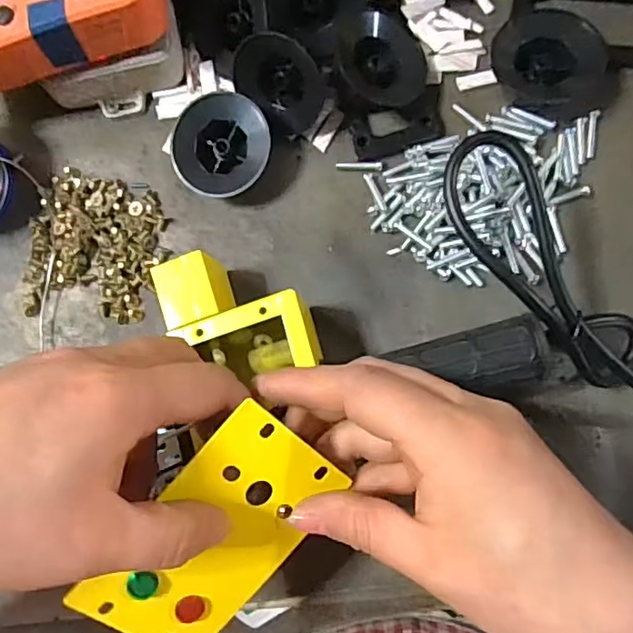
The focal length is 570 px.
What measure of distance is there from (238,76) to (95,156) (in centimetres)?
9.0

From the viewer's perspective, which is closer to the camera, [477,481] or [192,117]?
[477,481]

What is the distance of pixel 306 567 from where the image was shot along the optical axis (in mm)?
267

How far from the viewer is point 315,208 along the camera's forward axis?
299 millimetres

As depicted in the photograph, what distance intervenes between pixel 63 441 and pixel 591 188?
0.258 m

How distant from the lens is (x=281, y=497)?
0.206m

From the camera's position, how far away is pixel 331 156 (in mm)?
302

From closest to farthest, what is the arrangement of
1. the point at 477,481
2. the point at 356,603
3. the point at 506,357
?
the point at 477,481
the point at 506,357
the point at 356,603

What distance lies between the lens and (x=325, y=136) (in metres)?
0.304

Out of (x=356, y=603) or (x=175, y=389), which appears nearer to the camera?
(x=175, y=389)

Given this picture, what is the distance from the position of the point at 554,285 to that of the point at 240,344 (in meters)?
0.143

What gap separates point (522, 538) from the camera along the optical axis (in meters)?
0.167

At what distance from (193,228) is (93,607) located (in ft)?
0.614

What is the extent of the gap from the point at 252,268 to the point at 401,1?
0.501ft

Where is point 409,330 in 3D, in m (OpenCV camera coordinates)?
(0.044, 0.008, 0.286)

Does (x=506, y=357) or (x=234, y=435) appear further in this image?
(x=506, y=357)

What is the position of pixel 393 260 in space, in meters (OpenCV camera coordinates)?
(0.036, -0.027, 0.291)

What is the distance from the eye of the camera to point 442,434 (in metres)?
0.177

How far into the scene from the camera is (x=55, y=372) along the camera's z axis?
0.527 ft

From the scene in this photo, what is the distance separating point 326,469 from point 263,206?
14.9 centimetres

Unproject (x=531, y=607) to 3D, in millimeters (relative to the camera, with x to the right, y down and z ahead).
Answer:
(60, 83, 166)

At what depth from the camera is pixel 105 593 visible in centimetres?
18.8

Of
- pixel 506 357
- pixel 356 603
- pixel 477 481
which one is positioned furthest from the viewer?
pixel 356 603
